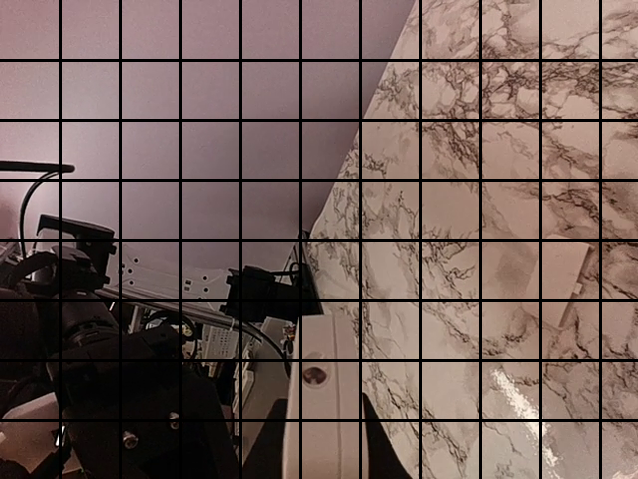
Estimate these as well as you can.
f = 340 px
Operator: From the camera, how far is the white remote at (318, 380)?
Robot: I'd say 8.3cm.
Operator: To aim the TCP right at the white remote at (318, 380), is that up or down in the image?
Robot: Up, toward the white remote at (318, 380).
